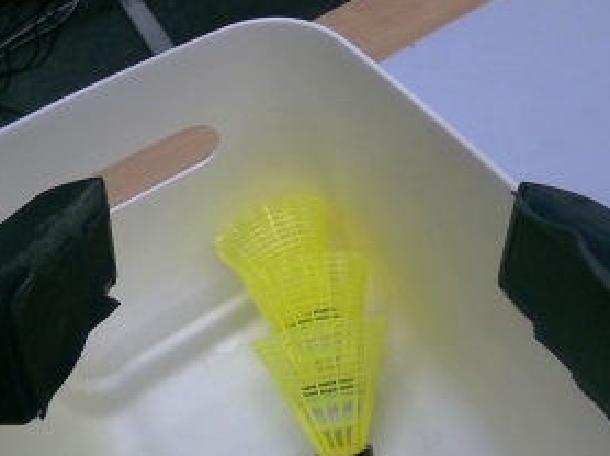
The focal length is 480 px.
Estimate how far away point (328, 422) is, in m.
0.21
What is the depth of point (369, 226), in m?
0.23
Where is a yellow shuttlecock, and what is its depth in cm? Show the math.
Pixel: (308, 290)
Edge pixels: (255, 300), (367, 277)
Apparent size = sqrt((367 - 255)^2 + (300 - 277)^2) = 114 px
Physical size: about 5.7 cm
Depth = focal length * physical size / apparent size = 480 * 5.7 / 114 = 24.0 cm
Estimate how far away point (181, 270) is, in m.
0.26
